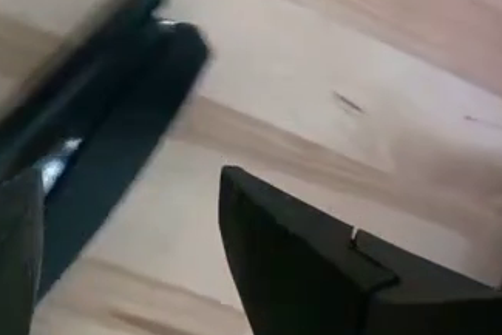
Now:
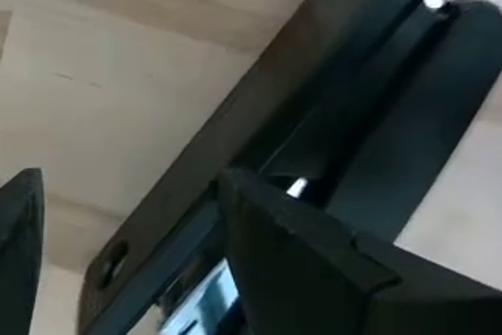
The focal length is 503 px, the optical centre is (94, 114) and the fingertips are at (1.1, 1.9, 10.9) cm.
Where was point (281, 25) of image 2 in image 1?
[42, 57]
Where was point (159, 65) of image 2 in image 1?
out of view
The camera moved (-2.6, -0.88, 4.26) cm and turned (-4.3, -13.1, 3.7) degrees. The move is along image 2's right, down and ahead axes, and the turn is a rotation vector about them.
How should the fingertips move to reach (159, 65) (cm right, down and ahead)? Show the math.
Match in image 1: out of view, so can't triangulate
Depth ≈ 14.1 cm
Right of the camera = (x - centre x) × depth / focal length = (159 - 94) × 14.1 / 503 = 1.8 cm
Down from the camera = (y - centre y) × depth / focal length = (65 - 114) × 14.1 / 503 = -1.4 cm
From the fingertips = (right, down, depth) - fingertips = (1.8, -1.4, 14.1) - (1.1, 1.9, 10.9) = (0.7, -3.3, 3.2) cm
Is that point where the fingertips would close? no
